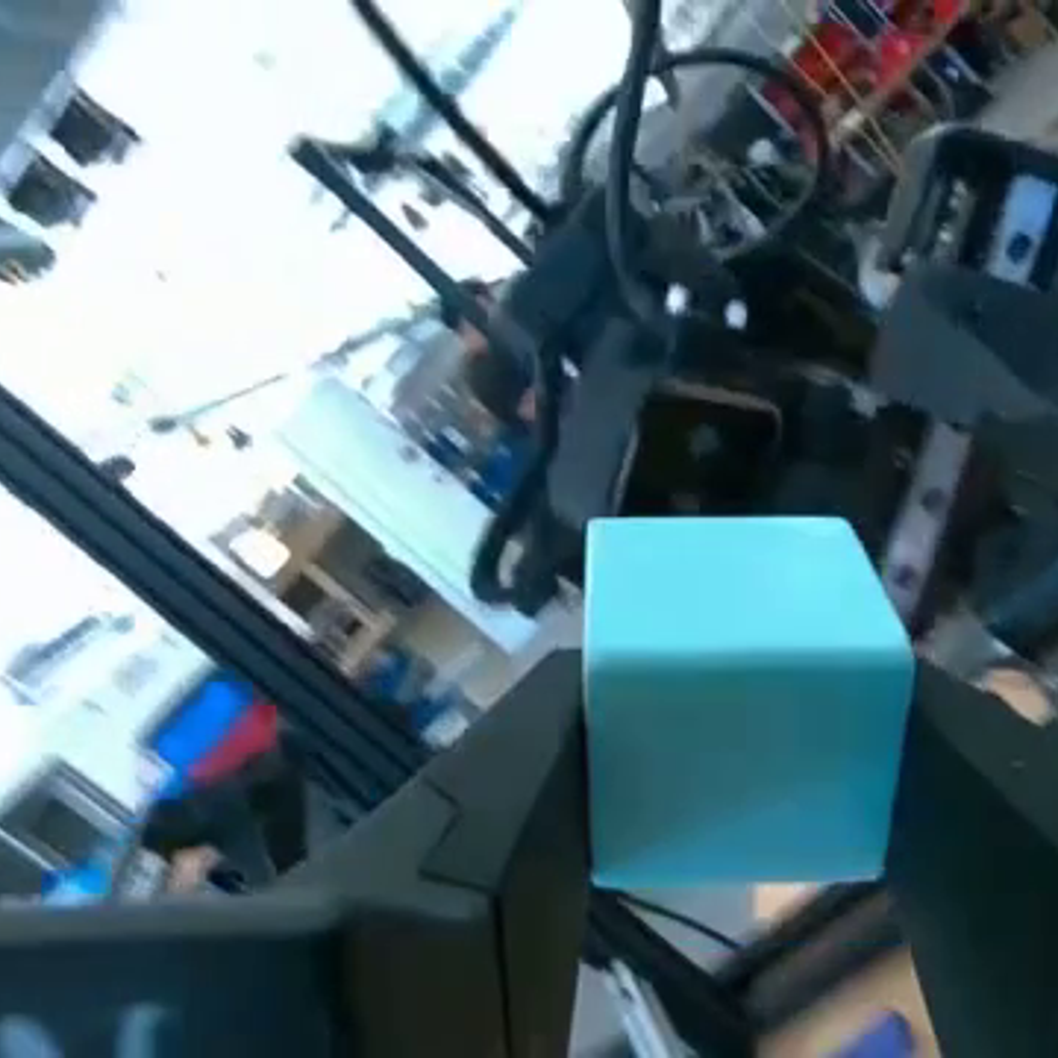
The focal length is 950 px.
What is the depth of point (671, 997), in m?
0.613
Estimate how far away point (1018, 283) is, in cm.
22.2
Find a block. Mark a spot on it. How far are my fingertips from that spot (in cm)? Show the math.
Where the fingertips would meet: pixel (739, 679), depth ≈ 10.9 cm
Block: pixel (747, 650), depth ≈ 8.9 cm
Ahead = object depth − fingertip depth = 8.9 − 10.9 = -2.0 cm
Right of the fingertips ≈ -0.1 cm
Down from the fingertips ≈ -0.6 cm
Distance = √(ahead² + right² + down²) = √((-2.0)² + (-0.1)² + (-0.6)²) = 2.1 cm
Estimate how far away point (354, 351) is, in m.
4.976
